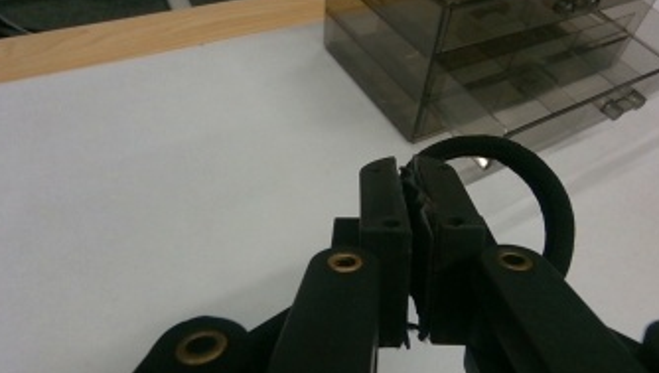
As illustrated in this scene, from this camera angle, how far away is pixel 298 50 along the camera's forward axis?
368mm

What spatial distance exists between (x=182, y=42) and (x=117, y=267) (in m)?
0.239

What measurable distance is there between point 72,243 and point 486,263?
0.244m

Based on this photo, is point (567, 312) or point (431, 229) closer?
point (567, 312)

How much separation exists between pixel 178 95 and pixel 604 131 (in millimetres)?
331

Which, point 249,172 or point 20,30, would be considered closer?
point 249,172

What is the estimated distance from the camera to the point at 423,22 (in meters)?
0.241

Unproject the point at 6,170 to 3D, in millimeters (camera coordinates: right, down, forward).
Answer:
(-199, -10, 279)

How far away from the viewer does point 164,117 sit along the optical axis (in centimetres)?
31.1

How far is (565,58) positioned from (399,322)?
0.322 metres

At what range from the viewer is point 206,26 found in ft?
1.371

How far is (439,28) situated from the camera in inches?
9.14

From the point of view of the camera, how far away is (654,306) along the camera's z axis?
0.757 feet

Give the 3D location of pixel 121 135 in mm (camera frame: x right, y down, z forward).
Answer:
(-140, -35, 300)

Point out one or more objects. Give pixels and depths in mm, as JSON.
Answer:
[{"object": "drawer box", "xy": [498, 32], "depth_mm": 261}]

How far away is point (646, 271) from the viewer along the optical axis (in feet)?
0.803

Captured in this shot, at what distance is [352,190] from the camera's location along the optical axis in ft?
0.907

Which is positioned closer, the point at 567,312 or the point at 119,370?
the point at 567,312
